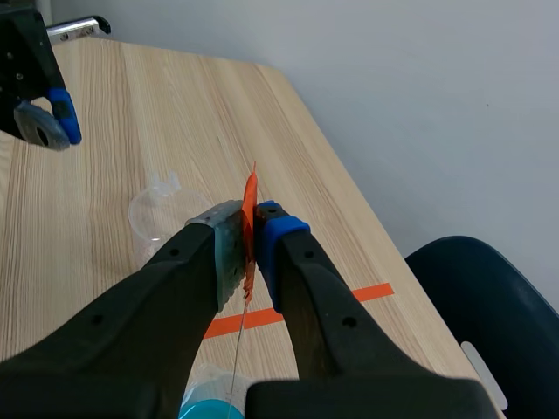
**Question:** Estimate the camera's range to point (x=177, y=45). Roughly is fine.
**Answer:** Roughly 93 cm from the viewpoint.

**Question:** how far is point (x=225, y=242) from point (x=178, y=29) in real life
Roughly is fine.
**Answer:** Roughly 96 cm in a straight line.

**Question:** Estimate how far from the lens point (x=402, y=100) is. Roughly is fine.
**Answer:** The depth is 89 cm.

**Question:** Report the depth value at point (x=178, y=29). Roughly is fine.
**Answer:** Looks like 90 cm.

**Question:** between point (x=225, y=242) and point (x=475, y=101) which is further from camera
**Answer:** Point (x=475, y=101) is the farther one.

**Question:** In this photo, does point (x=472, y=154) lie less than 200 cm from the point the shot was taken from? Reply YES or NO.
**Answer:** YES

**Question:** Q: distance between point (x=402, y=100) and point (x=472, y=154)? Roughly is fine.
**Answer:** Just about 25 cm.

